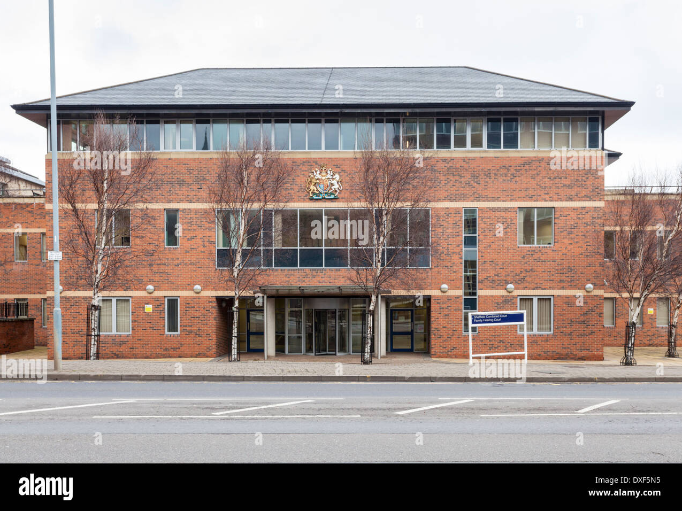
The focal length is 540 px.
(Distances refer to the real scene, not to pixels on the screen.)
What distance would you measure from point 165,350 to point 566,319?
15378mm

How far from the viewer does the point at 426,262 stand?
68.0 feet

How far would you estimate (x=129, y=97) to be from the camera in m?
21.5

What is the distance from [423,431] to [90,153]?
53.8ft

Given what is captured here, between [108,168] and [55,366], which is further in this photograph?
[108,168]

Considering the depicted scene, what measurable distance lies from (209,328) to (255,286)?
2434mm

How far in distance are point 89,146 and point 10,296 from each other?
11.2 metres

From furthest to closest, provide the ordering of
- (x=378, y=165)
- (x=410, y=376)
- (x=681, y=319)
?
(x=681, y=319) → (x=378, y=165) → (x=410, y=376)

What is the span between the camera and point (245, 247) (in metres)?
20.5

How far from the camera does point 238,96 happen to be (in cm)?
2149

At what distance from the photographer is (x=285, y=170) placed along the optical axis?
2028 centimetres

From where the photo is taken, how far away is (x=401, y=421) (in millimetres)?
9073

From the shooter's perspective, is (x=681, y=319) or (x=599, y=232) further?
(x=681, y=319)

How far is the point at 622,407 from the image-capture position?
1051 cm

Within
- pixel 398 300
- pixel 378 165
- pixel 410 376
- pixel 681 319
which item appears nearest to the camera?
pixel 410 376

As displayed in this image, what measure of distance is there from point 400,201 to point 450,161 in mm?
3044

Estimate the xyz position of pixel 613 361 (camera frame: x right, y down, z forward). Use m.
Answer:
(10.32, 4.02, 20.42)

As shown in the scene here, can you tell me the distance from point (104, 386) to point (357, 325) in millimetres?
10920

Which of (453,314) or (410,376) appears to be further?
(453,314)

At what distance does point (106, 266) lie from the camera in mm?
19494

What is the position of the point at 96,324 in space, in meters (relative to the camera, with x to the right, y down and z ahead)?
(-8.63, 2.44, 18.96)

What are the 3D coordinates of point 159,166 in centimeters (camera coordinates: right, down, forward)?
(-695, -341, 2064)

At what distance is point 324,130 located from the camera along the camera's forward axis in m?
20.9
